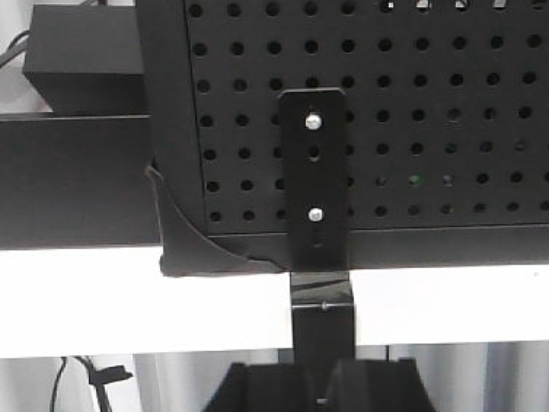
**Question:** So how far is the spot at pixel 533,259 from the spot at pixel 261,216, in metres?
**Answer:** Approximately 0.14 m.

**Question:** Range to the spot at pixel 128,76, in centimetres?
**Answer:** Approximately 36 cm.

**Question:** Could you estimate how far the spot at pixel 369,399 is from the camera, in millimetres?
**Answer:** Approximately 97 mm.

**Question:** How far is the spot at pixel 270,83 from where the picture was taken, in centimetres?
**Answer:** Approximately 32 cm.

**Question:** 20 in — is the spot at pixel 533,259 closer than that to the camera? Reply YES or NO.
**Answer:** YES.

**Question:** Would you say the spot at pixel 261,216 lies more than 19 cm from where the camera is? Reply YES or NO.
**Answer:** YES.

